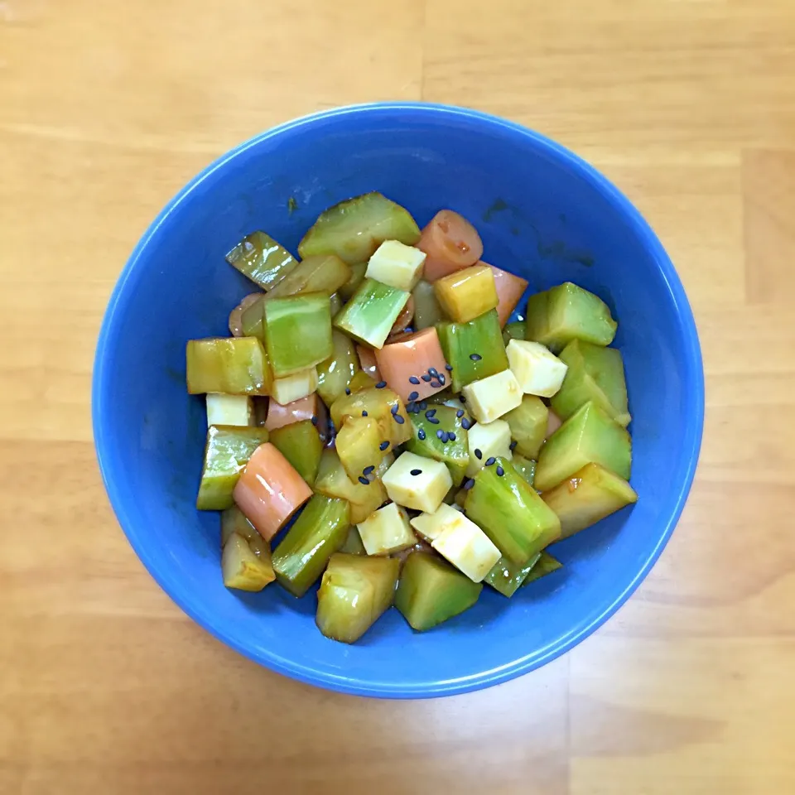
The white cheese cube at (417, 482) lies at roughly 0.278 m from the camera.
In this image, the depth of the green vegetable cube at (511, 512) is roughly 0.276 m.
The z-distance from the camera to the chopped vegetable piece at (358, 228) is 0.294 m.
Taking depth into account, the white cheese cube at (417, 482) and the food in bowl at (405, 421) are 0.017 m apart.
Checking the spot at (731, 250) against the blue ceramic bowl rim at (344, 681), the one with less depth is the blue ceramic bowl rim at (344, 681).
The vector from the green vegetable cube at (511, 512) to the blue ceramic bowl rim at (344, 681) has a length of 0.059 m.
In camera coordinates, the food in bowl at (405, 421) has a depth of 0.285 m.
